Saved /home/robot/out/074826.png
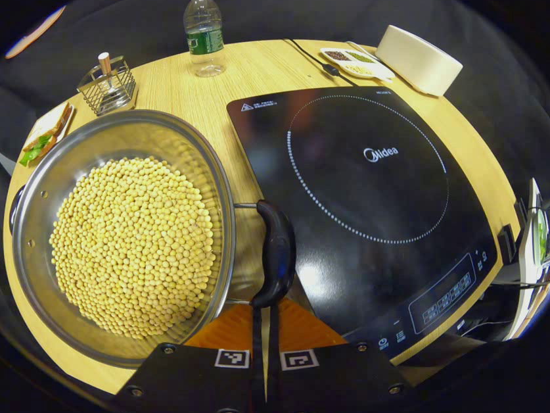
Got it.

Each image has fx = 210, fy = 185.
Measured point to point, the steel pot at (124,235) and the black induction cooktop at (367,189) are 23.4 cm apart.
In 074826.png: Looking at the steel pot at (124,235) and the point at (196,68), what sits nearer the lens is the steel pot at (124,235).
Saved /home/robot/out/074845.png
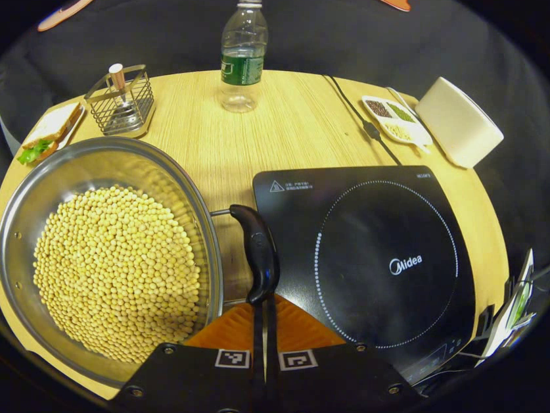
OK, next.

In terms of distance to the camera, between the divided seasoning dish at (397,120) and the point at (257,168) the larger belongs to the divided seasoning dish at (397,120).
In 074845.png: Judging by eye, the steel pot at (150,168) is 15.8 cm from the camera.
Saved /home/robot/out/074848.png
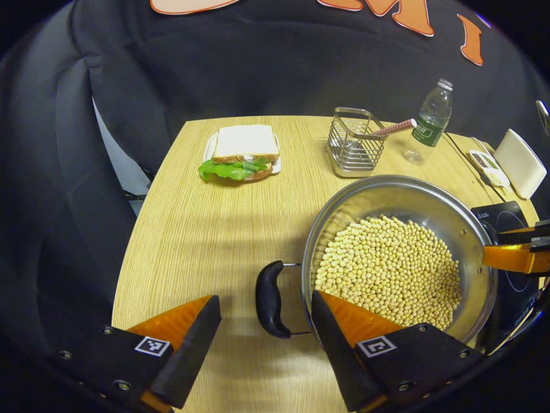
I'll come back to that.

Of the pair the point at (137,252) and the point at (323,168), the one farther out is the point at (323,168).
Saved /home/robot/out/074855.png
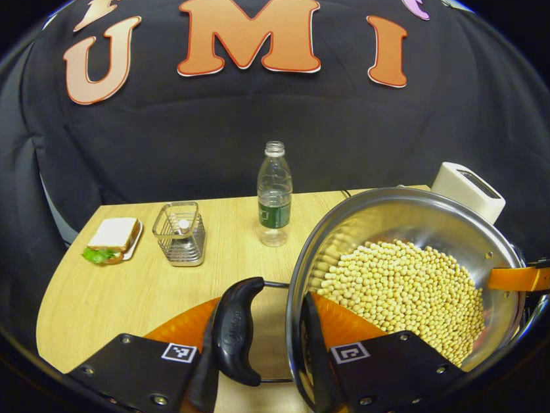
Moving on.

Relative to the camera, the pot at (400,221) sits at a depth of 20.7 cm.
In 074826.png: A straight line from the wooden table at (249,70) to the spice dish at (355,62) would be 23.2 cm long.
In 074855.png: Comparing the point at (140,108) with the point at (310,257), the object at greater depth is the point at (140,108).
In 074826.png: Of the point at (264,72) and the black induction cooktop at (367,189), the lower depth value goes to the black induction cooktop at (367,189).
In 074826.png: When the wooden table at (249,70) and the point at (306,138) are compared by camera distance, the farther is the wooden table at (249,70).
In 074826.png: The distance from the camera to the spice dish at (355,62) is 32.2 cm.
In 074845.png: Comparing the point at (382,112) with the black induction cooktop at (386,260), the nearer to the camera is the black induction cooktop at (386,260).
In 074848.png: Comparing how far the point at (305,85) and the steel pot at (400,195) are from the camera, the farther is the point at (305,85).
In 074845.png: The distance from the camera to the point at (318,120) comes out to 31.1 cm.
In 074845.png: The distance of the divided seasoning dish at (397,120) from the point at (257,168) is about 31.9 cm.
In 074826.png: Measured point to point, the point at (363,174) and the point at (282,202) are 8.0 cm apart.
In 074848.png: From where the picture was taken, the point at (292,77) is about 43.5 cm away.
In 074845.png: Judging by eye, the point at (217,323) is 9.4 cm from the camera.
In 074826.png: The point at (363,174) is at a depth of 17.3 cm.
